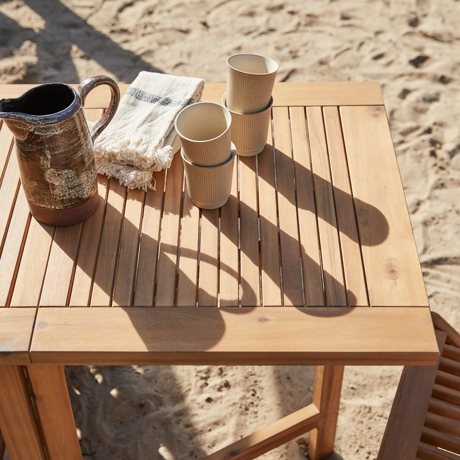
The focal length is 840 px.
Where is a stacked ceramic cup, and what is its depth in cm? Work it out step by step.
Position in the image: (206, 152)
Edges: (202, 102), (212, 209)
Span in pixels = sqrt((212 - 202)**2 + (209 - 102)**2) = 107 px
Actual span ~ 16.1 cm
Depth = focal length * actual span / span in pixels = 840 * 16.1 / 107 = 126.4 cm
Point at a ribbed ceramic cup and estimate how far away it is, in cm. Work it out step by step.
Position in the image: (209, 182)
Edges: (193, 202), (235, 148)
Span in pixels = sqrt((235 - 193)**2 + (202 - 148)**2) = 68 px
Actual span ~ 10.3 cm
Depth = focal length * actual span / span in pixels = 840 * 10.3 / 68 = 127.2 cm
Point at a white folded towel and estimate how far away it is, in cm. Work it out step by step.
Position in the image: (145, 128)
Edges: (114, 176), (177, 76)
Span in pixels = sqrt((177 - 114)**2 + (176 - 76)**2) = 118 px
Actual span ~ 19.4 cm
Depth = focal length * actual span / span in pixels = 840 * 19.4 / 118 = 138.1 cm
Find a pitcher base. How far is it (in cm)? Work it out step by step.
Position in the image: (64, 214)
Edges: (33, 216), (97, 207)
Span in pixels = sqrt((97 - 33)**2 + (216 - 207)**2) = 65 px
Actual span ~ 9.7 cm
Depth = focal length * actual span / span in pixels = 840 * 9.7 / 65 = 125.4 cm
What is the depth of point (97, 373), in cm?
183.8
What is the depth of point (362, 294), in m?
1.200
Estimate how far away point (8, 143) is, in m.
1.414
